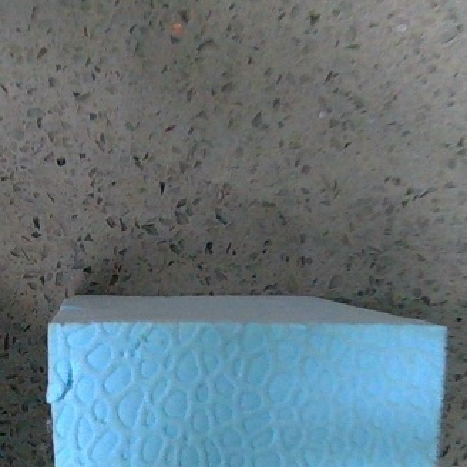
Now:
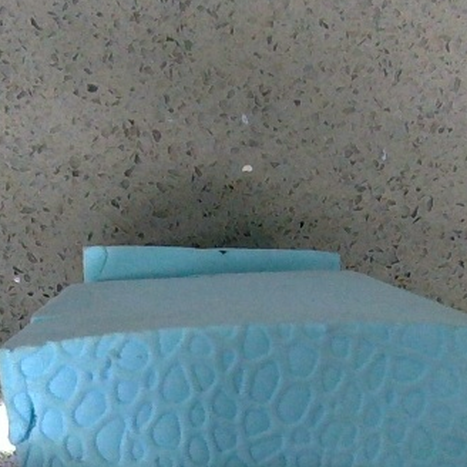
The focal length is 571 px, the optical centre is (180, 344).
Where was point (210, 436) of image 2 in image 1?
moved
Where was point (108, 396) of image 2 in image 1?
moved
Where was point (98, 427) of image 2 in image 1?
moved
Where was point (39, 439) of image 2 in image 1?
moved
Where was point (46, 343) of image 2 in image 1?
moved
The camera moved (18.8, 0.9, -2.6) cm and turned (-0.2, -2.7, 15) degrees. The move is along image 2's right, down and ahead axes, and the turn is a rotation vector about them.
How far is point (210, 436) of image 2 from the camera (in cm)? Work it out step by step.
In image 1: it moved, so can't triangulate
Depth ≈ 6.6 cm
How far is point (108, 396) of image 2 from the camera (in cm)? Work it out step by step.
In image 1: it moved, so can't triangulate
Depth ≈ 6.7 cm
